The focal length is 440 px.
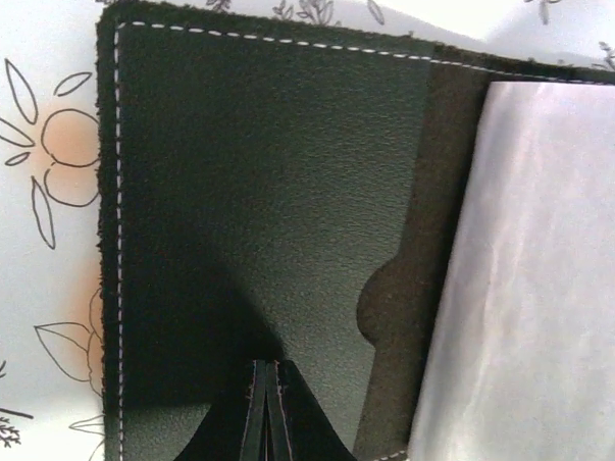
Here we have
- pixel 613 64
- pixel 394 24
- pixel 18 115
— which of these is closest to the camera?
pixel 18 115

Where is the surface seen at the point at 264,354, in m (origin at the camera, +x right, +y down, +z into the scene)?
(-0.010, 0.027, 0.097)

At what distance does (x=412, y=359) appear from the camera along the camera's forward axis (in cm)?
11.4

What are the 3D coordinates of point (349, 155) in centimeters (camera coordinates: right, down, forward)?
(0.8, -1.5, 9.0)

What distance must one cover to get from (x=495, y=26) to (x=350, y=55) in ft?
0.120

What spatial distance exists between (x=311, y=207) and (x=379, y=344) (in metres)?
0.040

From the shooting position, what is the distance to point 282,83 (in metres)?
0.080

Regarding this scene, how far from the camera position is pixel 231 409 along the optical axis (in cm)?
6.9

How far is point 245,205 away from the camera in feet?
0.276

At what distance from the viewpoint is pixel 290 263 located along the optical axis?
0.301 ft

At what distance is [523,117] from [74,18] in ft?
0.285

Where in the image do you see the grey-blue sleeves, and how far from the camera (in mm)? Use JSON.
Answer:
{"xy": [560, 287], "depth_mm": 103}

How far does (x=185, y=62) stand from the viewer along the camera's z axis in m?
0.073

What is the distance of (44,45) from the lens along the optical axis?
0.067 meters

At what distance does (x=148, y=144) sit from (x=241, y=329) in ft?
0.140

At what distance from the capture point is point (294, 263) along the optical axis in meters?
0.092

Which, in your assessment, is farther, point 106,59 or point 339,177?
point 339,177

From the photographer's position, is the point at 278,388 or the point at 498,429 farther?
the point at 498,429
